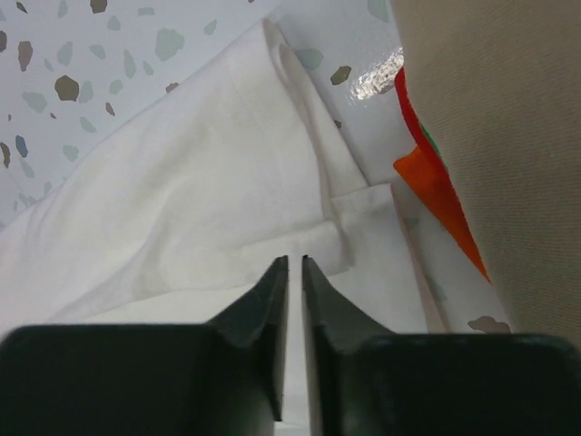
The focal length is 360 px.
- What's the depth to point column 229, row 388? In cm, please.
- 5 centimetres.
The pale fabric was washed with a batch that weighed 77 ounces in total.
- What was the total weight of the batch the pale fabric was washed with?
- The batch weighed 77 ounces in total.
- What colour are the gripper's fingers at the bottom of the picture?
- Black
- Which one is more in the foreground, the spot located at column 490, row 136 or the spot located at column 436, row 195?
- The spot located at column 490, row 136.
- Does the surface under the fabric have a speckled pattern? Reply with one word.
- Yes
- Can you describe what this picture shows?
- A dark gripper is held over a pale, folded piece of fabric on a white speckled surface, with a large brownish object on the right and a bit of red and orange beside it.
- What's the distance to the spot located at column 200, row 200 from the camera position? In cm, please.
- 21 centimetres.
